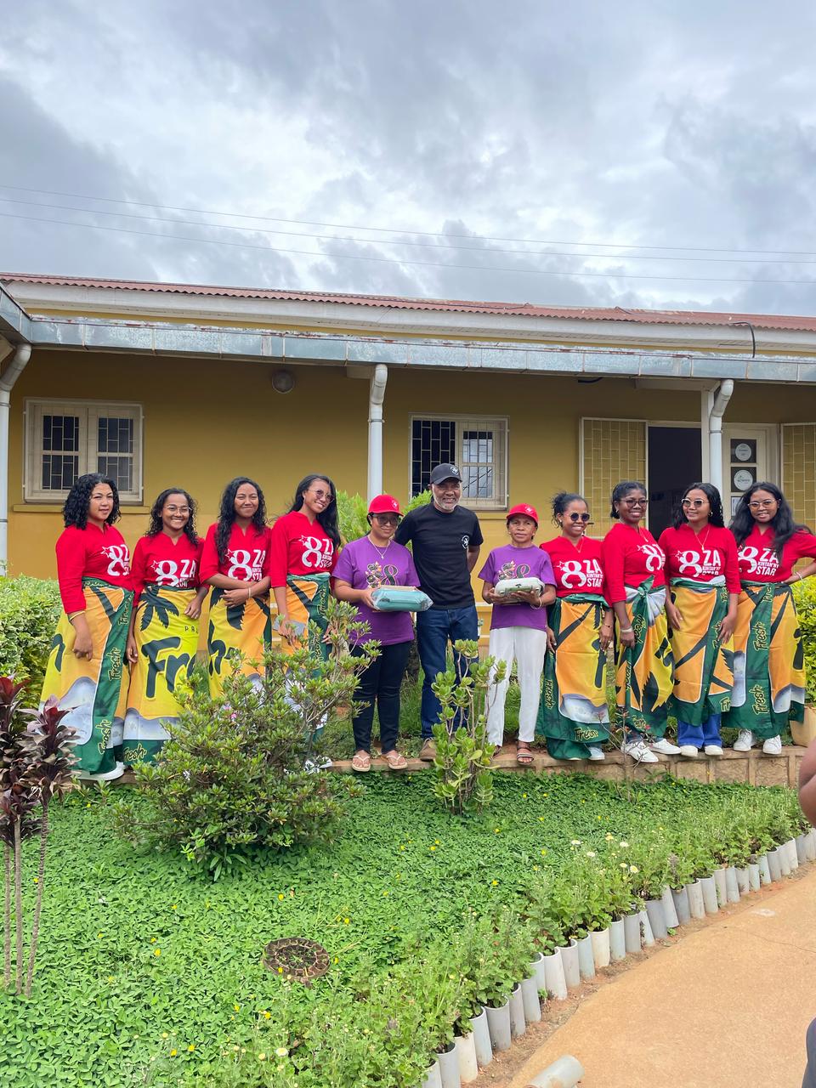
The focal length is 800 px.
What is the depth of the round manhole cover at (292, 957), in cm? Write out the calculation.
Opposite edges: (264, 950), (329, 966)
Physical size: about 23.8 cm
Size in the image = sqrt((329 - 264)^2 + (966 - 950)^2) = 67 px
Distance = focal length * physical size / size in the image = 800 * 23.8 / 67 = 284.2 cm
